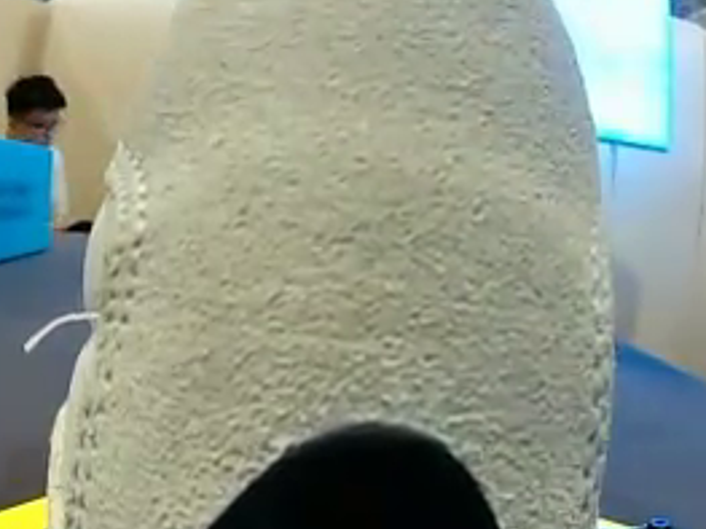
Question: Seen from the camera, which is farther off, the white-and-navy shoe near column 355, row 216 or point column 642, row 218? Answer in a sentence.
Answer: Comparing the white-and-navy shoe near column 355, row 216 with point column 642, row 218, the object at greater depth is point column 642, row 218.

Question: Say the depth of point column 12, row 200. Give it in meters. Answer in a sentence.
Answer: Seen from the camera, point column 12, row 200 lies at a depth of 0.56 m.

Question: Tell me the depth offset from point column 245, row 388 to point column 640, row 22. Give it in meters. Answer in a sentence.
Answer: Relative to the camera, point column 640, row 22 is deeper than point column 245, row 388 by 1.63 m.

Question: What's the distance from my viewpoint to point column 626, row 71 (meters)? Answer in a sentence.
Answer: The estimated depth of point column 626, row 71 from the camera is 1.72 m.

